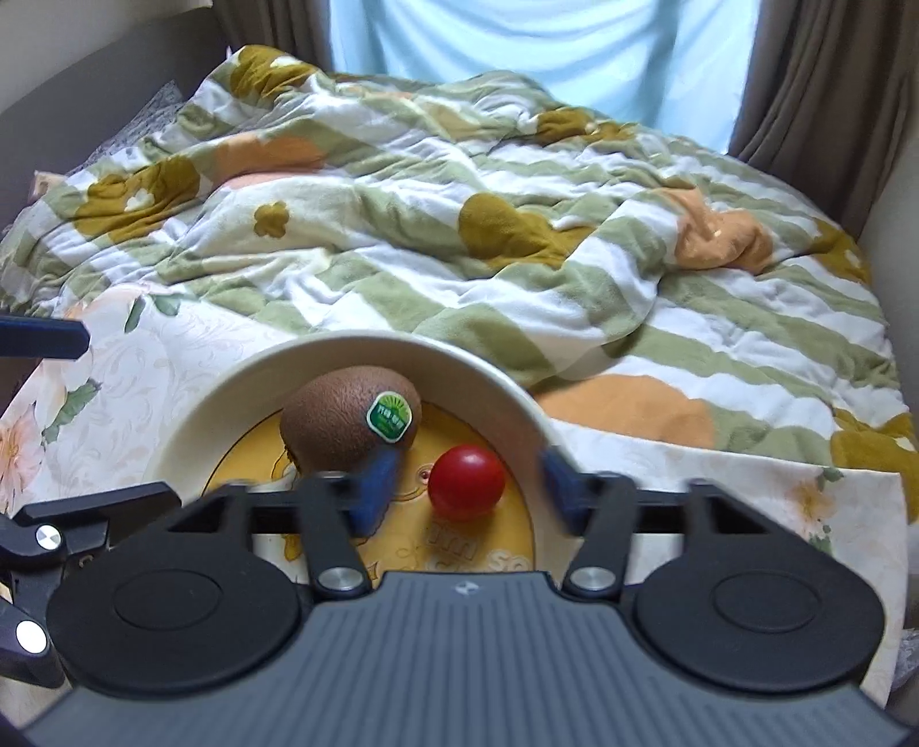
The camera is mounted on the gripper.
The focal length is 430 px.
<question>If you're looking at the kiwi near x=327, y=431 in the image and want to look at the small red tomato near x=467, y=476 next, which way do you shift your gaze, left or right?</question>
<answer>right</answer>
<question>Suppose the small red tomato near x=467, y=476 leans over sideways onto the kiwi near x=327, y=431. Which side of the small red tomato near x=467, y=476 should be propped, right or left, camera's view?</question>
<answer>left</answer>
